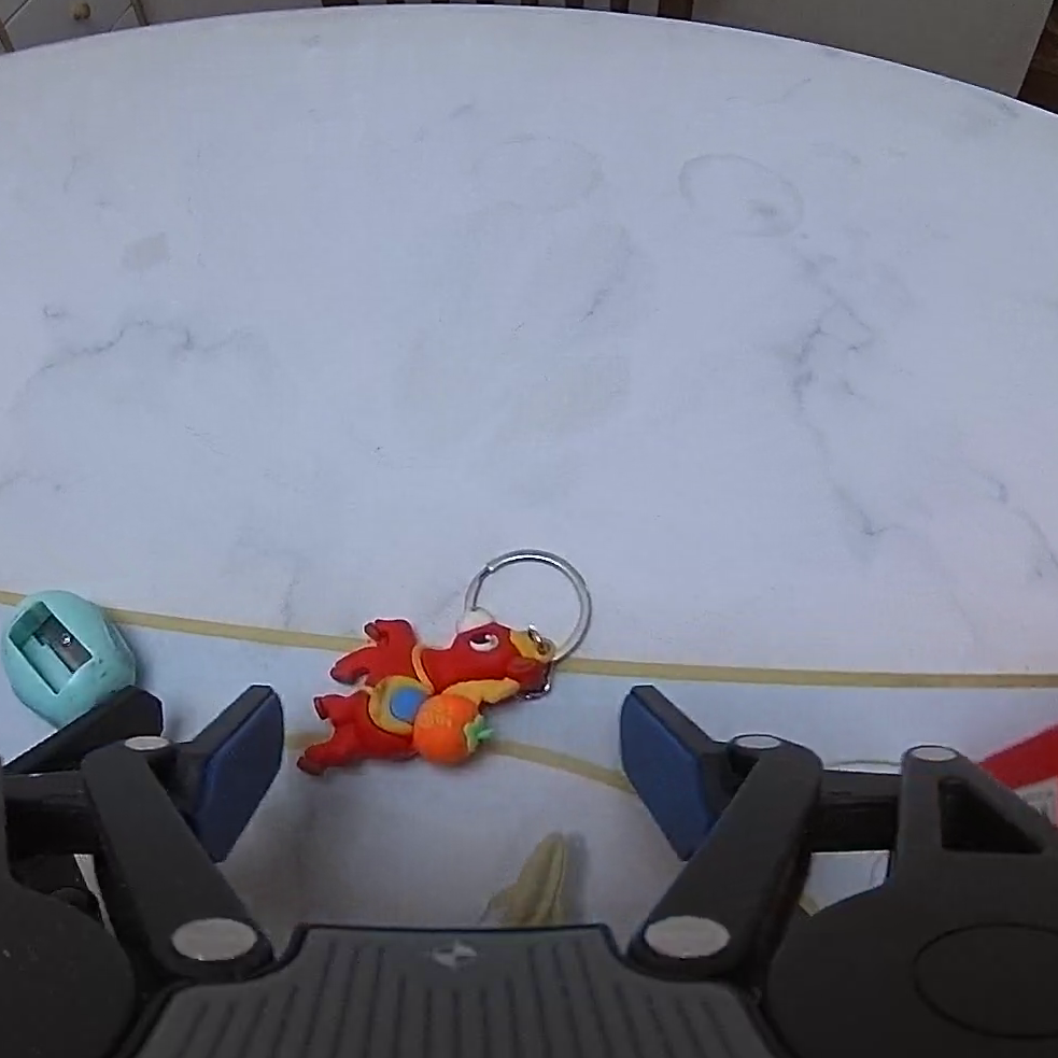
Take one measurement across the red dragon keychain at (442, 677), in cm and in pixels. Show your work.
Actual size ≈ 7.6 cm
Opposite edges: (303, 750), (590, 602)
Apparent size = sqrt((590 - 303)^2 + (750 - 602)^2) = 323 px
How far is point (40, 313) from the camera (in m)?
0.255
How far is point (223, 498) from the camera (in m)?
0.213
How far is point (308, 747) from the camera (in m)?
0.170
